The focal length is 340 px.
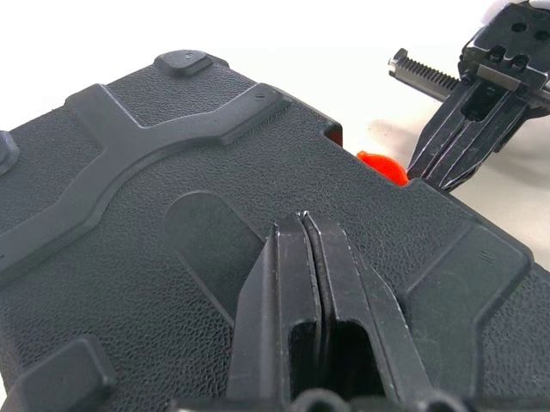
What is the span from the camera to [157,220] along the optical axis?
0.366ft

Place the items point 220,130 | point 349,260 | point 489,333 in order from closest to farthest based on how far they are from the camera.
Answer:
point 349,260, point 489,333, point 220,130

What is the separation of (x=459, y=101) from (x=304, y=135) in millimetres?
82

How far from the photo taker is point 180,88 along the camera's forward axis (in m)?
0.155

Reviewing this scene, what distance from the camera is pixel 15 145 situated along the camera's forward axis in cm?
13.8

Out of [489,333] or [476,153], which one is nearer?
[489,333]

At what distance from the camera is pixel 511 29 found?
0.151 meters

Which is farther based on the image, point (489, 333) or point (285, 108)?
point (285, 108)

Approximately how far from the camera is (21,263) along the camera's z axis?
102 millimetres

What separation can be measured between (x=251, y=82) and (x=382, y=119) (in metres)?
0.091

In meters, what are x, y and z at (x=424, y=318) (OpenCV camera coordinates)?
(0.040, 0.030, 0.090)

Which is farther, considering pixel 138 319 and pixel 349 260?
pixel 138 319

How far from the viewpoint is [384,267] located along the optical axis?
0.323 feet

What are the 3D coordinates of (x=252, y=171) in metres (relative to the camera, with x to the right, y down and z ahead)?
(-0.008, -0.013, 0.123)

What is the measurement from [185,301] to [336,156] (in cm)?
7.2

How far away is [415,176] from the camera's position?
0.152 m

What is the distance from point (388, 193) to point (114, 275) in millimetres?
90

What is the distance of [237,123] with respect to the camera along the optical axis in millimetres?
136

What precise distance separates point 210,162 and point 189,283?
0.155ft

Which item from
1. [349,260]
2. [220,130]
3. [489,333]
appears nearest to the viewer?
[349,260]

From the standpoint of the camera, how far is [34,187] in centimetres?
12.3

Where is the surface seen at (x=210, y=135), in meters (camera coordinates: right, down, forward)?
(-0.025, -0.028, 0.130)

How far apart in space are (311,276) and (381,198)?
0.058 meters
